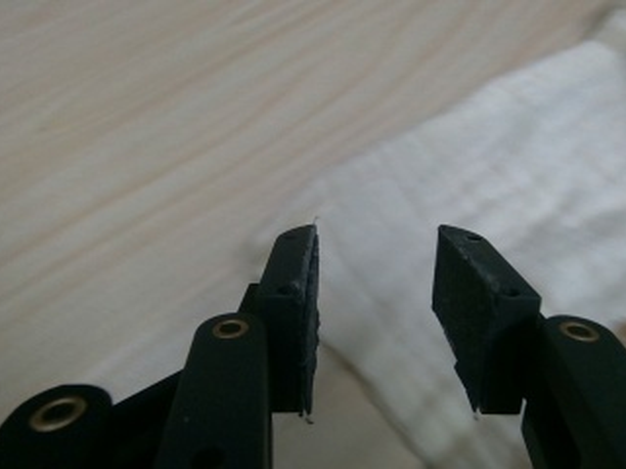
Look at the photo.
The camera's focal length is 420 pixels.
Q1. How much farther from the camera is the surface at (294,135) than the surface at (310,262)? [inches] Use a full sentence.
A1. Subtracting the depth of the surface at (310,262) from that of the surface at (294,135) gives 3.4 inches.

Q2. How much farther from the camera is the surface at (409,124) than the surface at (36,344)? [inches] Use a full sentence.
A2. Subtracting the depth of the surface at (36,344) from that of the surface at (409,124) gives 1.2 inches.

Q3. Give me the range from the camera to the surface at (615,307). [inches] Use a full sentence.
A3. As far as I can tell, the surface at (615,307) is 5.5 inches from the camera.

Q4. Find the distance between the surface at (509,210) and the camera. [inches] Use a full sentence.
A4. The camera's distance to the surface at (509,210) comes out to 6.2 inches.

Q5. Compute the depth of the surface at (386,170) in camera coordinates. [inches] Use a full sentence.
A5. The surface at (386,170) appears at a camera distance of 6.6 inches.

